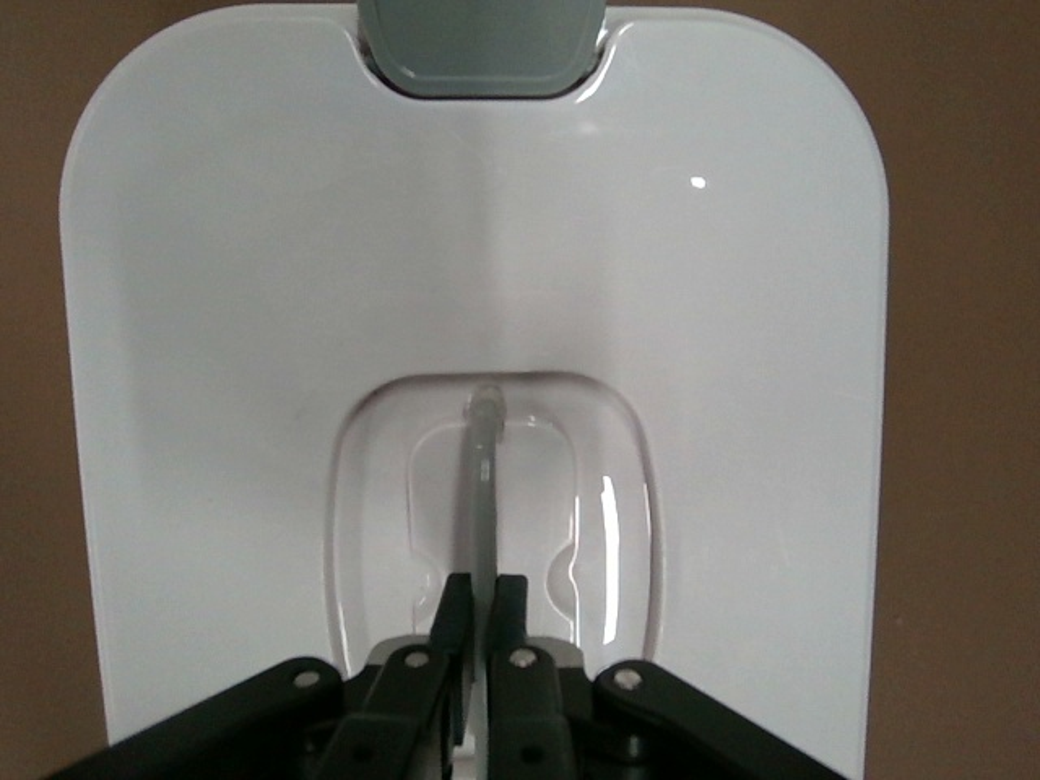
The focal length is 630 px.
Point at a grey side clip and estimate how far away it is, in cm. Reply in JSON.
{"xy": [434, 47], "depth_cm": 16.1}
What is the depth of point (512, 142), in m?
0.168
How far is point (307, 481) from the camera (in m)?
0.178
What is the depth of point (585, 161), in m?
0.170
